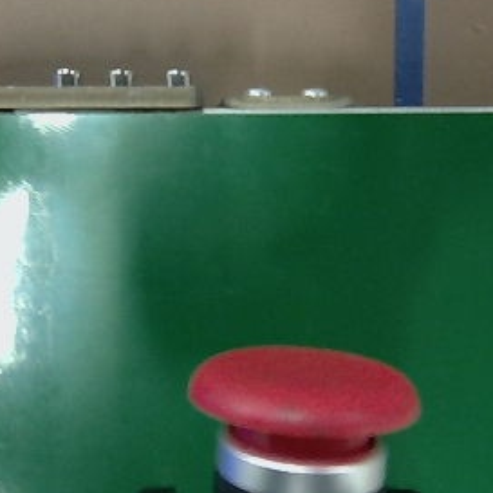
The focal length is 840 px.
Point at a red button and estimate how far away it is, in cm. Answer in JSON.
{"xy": [293, 403], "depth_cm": 13.0}
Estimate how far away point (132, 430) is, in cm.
22.2
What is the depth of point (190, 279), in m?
0.218
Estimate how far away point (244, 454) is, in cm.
13.4
